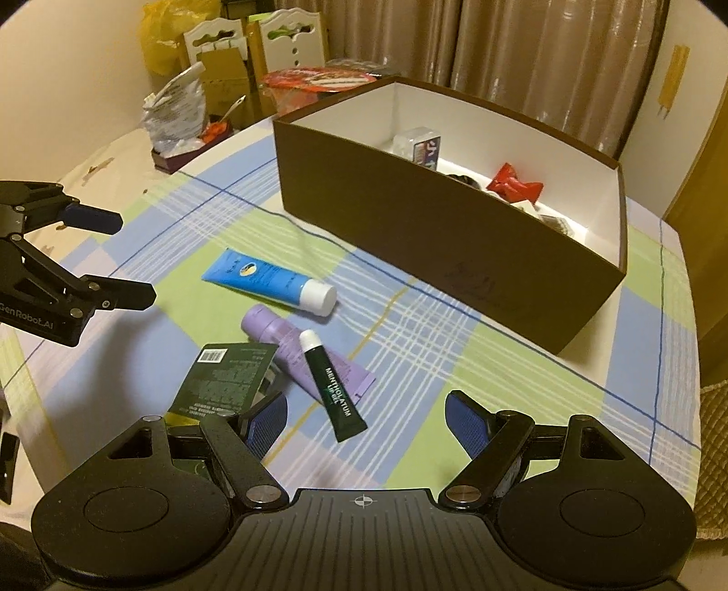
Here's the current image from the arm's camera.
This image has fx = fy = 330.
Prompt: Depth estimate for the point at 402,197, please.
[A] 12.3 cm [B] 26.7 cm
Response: B

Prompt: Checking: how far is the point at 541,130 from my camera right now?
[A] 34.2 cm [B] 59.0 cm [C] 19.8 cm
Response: A

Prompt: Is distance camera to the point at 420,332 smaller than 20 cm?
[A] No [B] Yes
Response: A

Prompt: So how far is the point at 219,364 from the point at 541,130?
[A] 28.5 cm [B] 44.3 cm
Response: B

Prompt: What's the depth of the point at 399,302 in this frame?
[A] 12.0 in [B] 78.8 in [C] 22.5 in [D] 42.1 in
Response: A

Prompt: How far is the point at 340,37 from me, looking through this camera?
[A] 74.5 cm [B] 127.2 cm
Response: B

